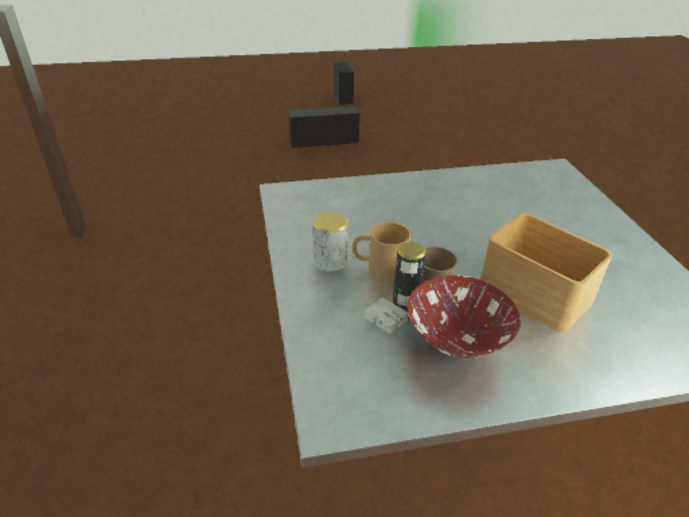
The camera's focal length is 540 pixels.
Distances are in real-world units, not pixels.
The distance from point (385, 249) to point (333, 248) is 11.0 cm.
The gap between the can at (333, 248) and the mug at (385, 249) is 1.1 cm.
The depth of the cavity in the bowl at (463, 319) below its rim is 7.7 cm.
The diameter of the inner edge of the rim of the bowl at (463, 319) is 19.5 cm.
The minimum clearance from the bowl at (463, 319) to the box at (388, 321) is 3.8 cm.
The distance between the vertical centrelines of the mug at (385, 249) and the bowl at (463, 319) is 24.6 cm.
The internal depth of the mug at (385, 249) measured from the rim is 8.8 cm.
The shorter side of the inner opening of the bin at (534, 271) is 13.0 cm.
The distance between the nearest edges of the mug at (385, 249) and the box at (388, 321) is 7.5 cm.
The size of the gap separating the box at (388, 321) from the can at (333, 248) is 13.4 cm.
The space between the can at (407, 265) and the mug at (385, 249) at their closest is 4.2 cm.
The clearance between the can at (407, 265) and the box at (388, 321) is 1.3 cm.
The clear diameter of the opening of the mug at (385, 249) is 7.8 cm.
